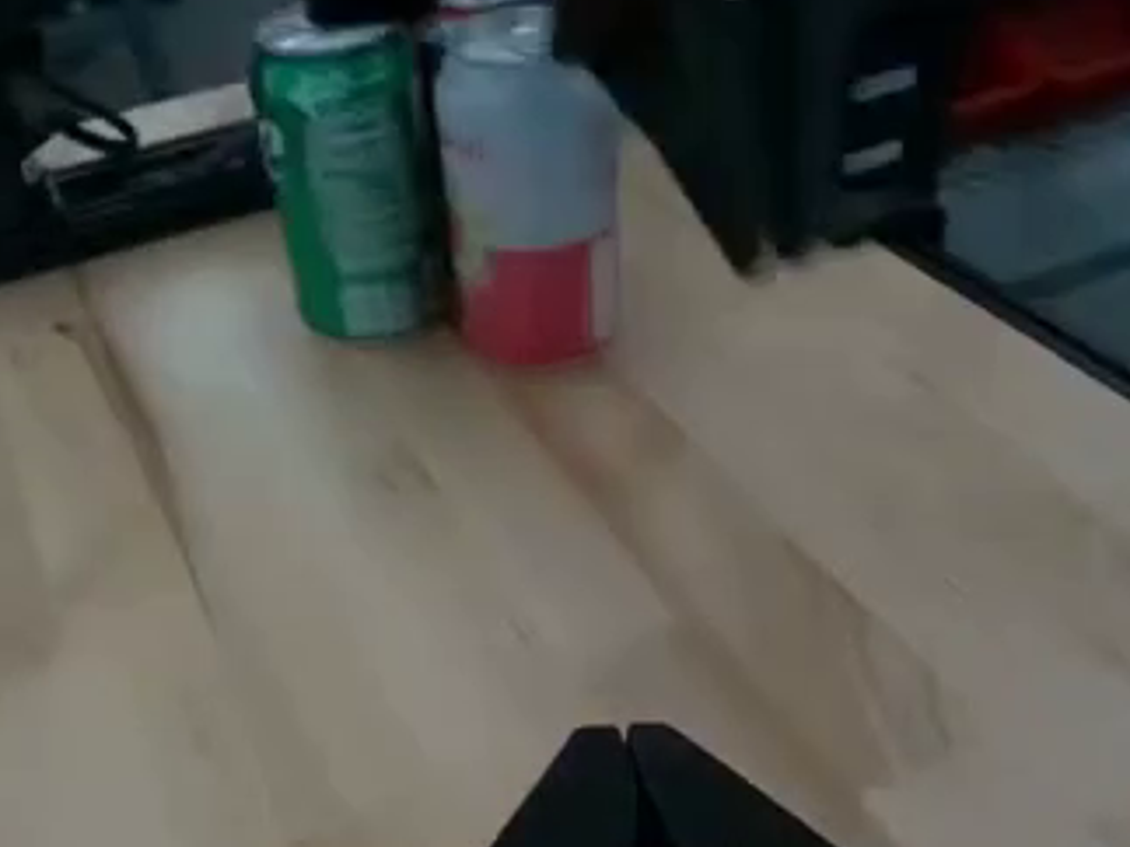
Once the picture is given a quarter turn to the right, is the silver-and-red can seen at (523, 106) positioned lower or higher than the green can seen at (337, 71)?
lower
If someone looked at this image through the back of the sheet, on which side of the green can seen at (337, 71) would they see the silver-and-red can seen at (523, 106), right or left?
left
